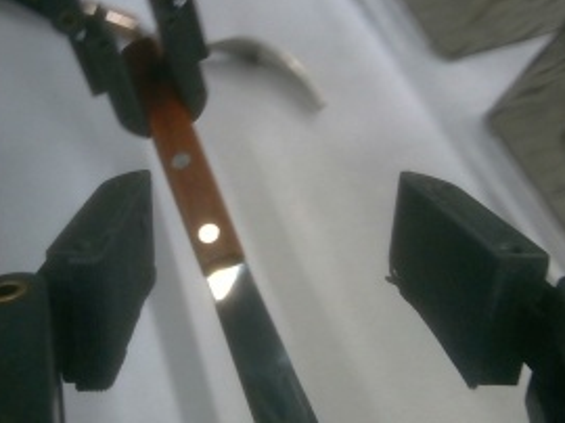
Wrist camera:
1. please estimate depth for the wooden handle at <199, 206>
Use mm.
136
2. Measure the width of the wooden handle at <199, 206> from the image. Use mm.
13
